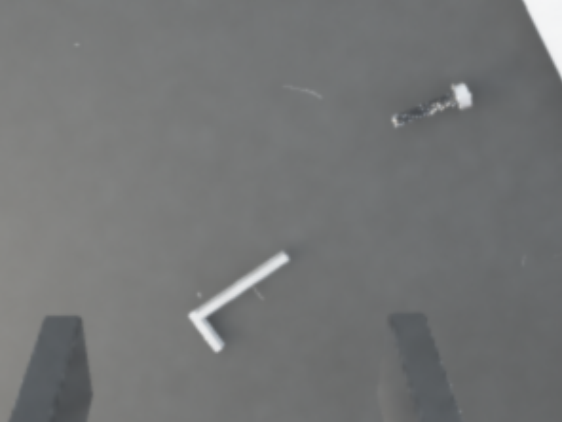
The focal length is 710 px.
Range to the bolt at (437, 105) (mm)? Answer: 200
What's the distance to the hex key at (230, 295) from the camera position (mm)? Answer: 220
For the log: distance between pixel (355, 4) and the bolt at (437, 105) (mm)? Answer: 36
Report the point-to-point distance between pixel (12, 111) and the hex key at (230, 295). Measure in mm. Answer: 89
